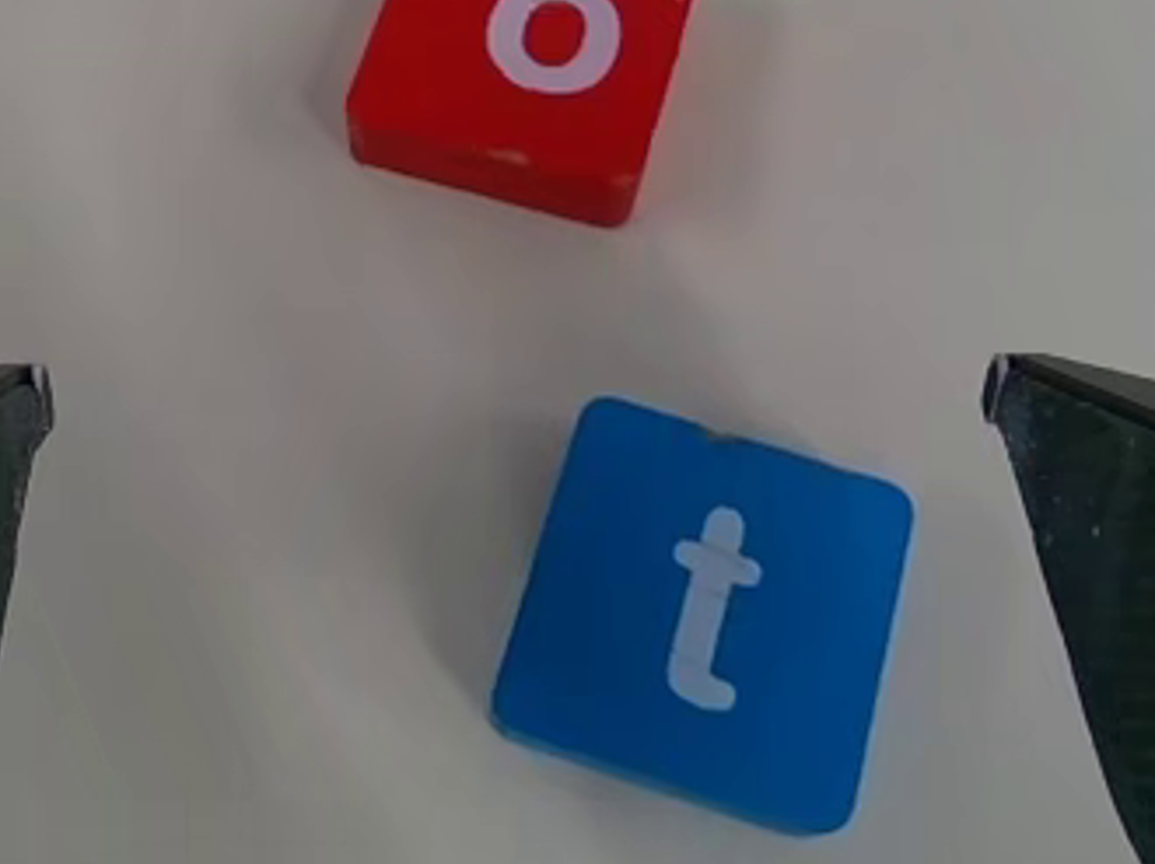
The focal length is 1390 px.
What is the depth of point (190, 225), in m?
0.17
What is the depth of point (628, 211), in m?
0.17
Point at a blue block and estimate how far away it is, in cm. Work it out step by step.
Position in the image: (698, 645)
Edges: (533, 563), (881, 670)
Span in pixels = √((881 - 533)² + (670 - 563)²) = 364 px
Actual span ≈ 3.4 cm
Depth = focal length × actual span / span in pixels = 1390 × 3.4 / 364 = 13.0 cm
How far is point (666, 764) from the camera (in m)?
0.13
